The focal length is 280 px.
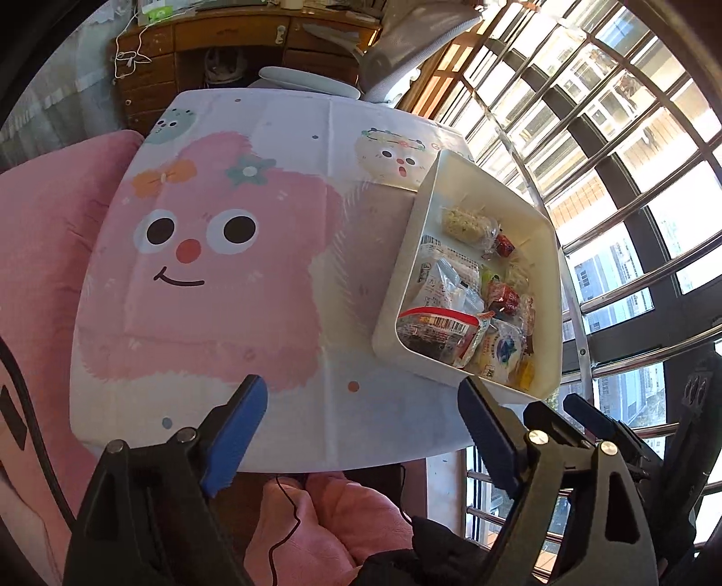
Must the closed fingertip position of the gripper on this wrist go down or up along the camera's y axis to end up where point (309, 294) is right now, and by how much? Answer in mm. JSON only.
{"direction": "up", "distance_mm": 48}

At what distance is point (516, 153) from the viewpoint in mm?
504

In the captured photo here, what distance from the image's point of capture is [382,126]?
469mm

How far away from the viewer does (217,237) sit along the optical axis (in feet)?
1.026

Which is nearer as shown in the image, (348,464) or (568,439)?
(568,439)

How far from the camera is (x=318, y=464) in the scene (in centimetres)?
27.3

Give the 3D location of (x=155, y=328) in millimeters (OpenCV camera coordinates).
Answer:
(-237, 27, 259)

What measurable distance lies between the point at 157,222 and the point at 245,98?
1.049 ft

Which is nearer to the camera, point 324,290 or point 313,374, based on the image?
point 313,374

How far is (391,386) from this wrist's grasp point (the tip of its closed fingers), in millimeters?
207

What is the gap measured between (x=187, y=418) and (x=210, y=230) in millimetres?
230

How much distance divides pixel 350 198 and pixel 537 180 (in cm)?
43.2

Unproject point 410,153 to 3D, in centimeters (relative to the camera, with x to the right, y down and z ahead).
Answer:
(9.5, -28.6, 46.4)

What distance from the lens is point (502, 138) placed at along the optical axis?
53.6cm

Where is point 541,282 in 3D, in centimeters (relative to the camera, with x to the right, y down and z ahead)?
(29.6, -3.8, 38.4)

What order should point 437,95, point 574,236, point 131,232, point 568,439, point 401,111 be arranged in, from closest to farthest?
1. point 568,439
2. point 131,232
3. point 574,236
4. point 401,111
5. point 437,95

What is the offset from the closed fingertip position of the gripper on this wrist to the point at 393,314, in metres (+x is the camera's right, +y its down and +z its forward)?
(0.032, -0.026, 0.130)

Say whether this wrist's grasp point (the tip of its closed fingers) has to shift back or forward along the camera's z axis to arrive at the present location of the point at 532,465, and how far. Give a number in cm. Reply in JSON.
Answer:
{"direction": "back", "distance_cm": 7.0}

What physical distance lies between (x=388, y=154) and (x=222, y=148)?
287 mm

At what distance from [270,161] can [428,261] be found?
279 millimetres

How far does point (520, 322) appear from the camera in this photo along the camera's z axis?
340 millimetres

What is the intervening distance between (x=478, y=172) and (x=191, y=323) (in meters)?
0.452

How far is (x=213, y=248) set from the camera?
0.308m

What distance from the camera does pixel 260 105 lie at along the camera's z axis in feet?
1.321

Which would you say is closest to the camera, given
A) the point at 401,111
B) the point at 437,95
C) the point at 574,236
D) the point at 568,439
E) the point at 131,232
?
the point at 568,439

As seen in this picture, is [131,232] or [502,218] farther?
[502,218]

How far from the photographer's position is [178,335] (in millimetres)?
267
